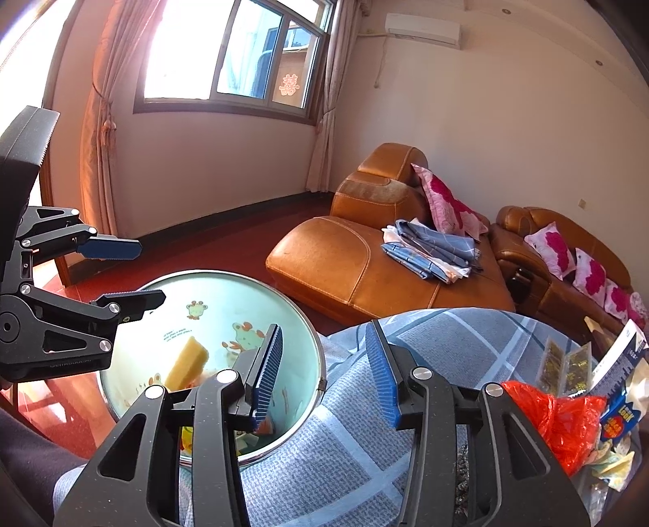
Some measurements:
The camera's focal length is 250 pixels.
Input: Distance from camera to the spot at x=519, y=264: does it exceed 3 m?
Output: No
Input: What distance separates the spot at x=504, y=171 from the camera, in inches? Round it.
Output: 71 in
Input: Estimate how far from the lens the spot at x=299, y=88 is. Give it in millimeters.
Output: 2029 mm
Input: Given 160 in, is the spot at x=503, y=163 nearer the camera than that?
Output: Yes
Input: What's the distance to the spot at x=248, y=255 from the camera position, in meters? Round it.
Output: 1.52 m
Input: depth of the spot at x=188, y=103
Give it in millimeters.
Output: 1092 mm
